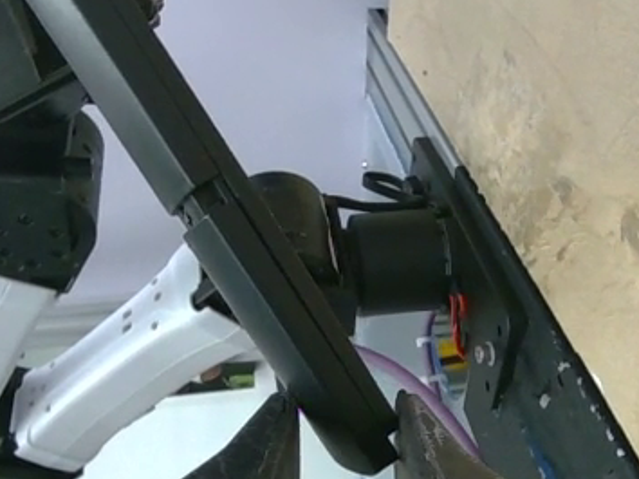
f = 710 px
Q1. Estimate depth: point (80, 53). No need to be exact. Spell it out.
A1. one hundred twenty-four millimetres

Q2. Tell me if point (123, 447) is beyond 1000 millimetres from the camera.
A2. yep

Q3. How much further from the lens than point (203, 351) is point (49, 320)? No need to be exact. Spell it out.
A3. three hundred nineteen millimetres

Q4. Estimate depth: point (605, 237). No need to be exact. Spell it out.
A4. two hundred sixty-six millimetres

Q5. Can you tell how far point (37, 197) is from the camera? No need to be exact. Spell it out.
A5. three hundred twenty-five millimetres

